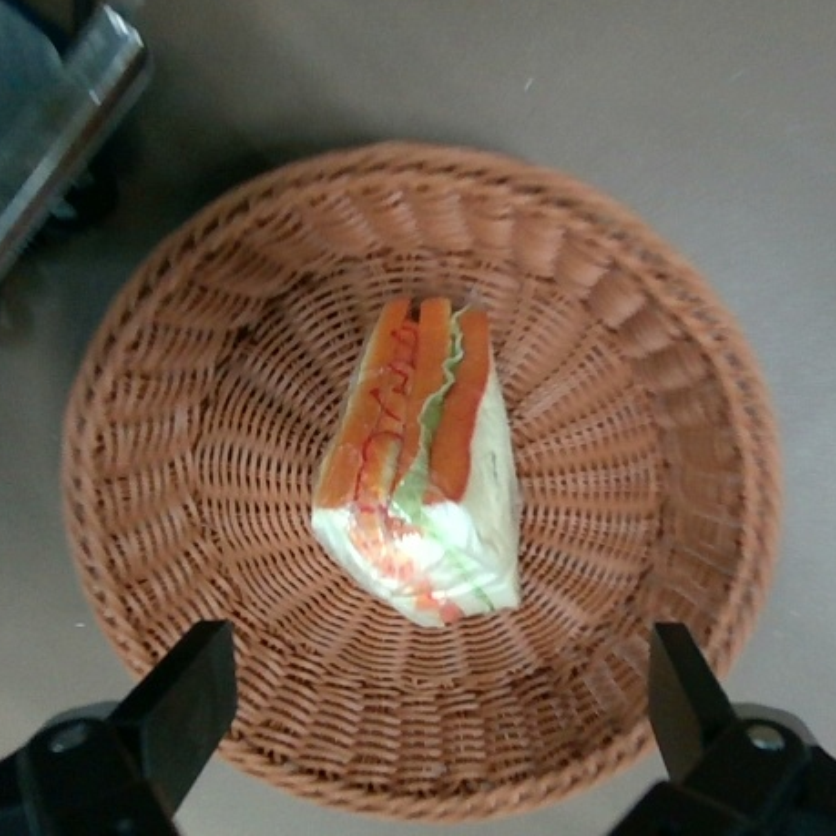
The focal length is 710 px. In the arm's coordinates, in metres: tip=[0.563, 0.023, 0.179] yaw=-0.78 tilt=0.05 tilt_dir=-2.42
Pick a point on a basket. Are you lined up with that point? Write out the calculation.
Basket: at (210, 388)
Going straight down, the gripper lands at: (459, 547)
Gap right in the picture: about -0.119 m
Gap up in the picture: about 0.028 m
Picture right, in the arm's axes = (cos(yaw), sin(yaw)) = (cos(-0.78), sin(-0.78)) = (0.711, -0.703)
Picture up, in the arm's axes = (-sin(yaw), cos(yaw)) = (0.703, 0.711)
Move = gap right * picture right + gap up * picture up = -0.119 * (0.711, -0.703) + 0.028 * (0.703, 0.711) = (-0.065, 0.104) m
Target = tip + move = (0.563, 0.023) + (-0.065, 0.104) = (0.498, 0.127) m
Length of the move = sqrt((-0.065)^2 + 0.104^2) = 0.123 m
Lined up (within 0.02 m)? 0.123 >= 0.02, so no
